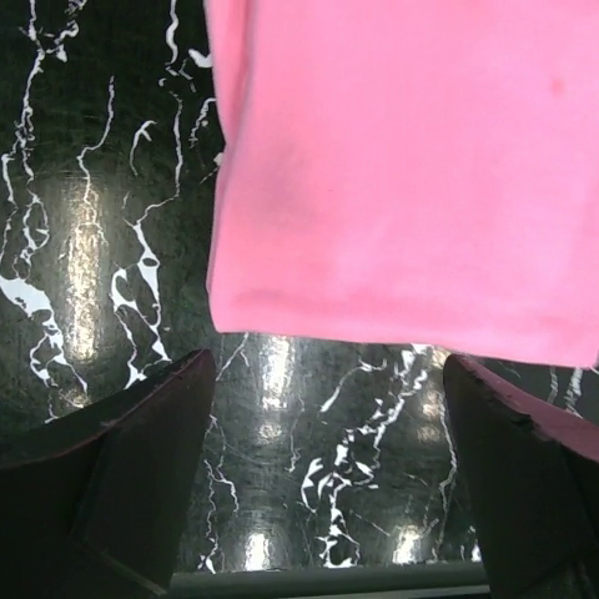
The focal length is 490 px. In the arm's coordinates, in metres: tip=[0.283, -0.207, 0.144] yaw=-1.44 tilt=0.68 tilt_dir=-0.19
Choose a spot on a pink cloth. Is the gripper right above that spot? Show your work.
Pink cloth: at (439, 162)
Going straight down, the gripper lands at: (278, 294)
Error right in the picture ≈ 0.088 m
Error up in the picture ≈ 0.068 m
Picture right, in the arm's axes = (cos(yaw), sin(yaw)) = (cos(-1.44), sin(-1.44)) = (0.130, -0.991)
Picture up, in the arm's axes = (-sin(yaw), cos(yaw)) = (0.991, 0.130)
Move = error right × picture right + error up × picture up = 0.088 × (0.130, -0.991) + 0.068 × (0.991, 0.130) = (0.079, -0.078) m
Goal = tip + move = (0.283, -0.207) + (0.079, -0.078) = (0.362, -0.285) m
Distance to move = √(0.079² + (-0.078)²) = 0.111 m
Lined up (within 0.02 m)? 0.111 ≥ 0.02, so no
